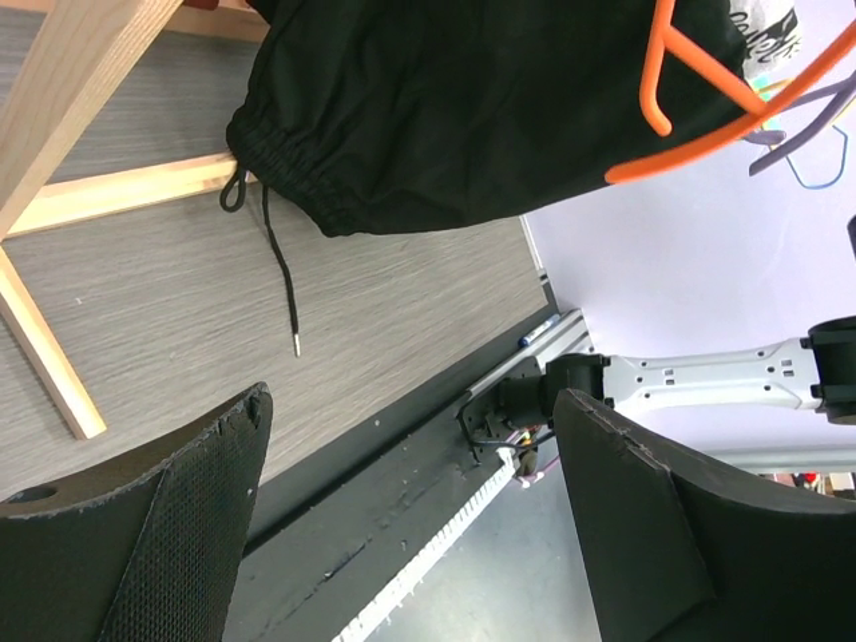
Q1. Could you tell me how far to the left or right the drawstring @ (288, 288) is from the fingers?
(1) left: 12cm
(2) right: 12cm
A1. 1

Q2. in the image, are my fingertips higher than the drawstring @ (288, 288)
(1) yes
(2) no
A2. 2

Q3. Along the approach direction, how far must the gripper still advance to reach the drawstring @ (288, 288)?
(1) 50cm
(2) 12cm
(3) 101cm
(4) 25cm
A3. 4

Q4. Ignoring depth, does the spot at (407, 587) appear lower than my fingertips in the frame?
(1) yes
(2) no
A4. 1

